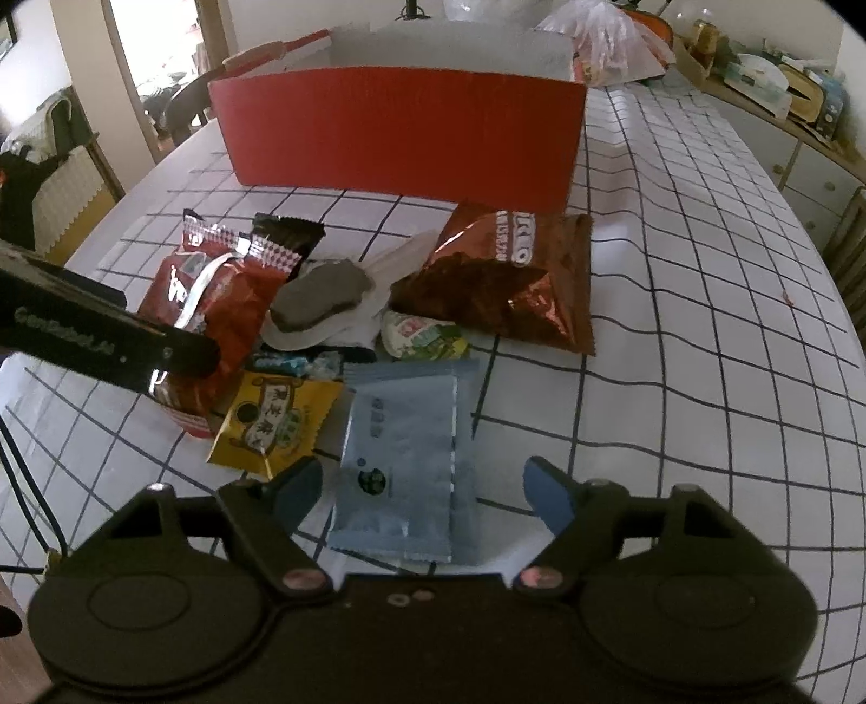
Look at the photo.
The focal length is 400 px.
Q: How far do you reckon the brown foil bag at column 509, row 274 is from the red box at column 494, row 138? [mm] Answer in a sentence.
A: The direct distance between the brown foil bag at column 509, row 274 and the red box at column 494, row 138 works out to 110 millimeters.
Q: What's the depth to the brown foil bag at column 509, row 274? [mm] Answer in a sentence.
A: The brown foil bag at column 509, row 274 sits 171 millimeters from the camera.
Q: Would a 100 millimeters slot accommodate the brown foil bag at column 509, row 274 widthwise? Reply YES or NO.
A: YES
